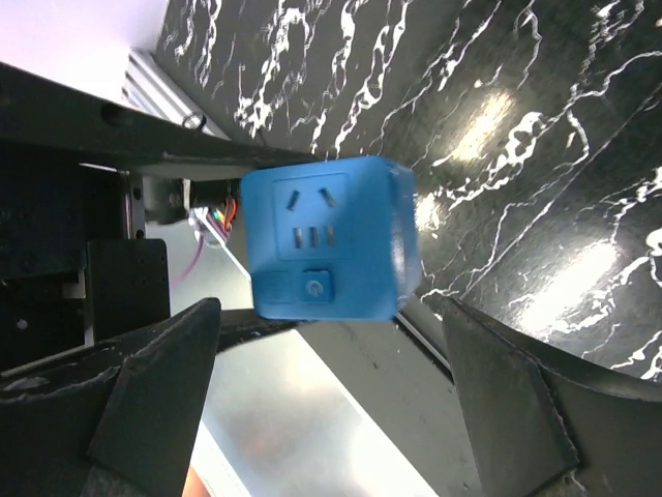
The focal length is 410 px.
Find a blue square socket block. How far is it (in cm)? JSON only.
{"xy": [332, 237], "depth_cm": 14.8}
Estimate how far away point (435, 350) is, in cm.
42.7
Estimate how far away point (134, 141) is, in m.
0.136
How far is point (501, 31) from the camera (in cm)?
33.3
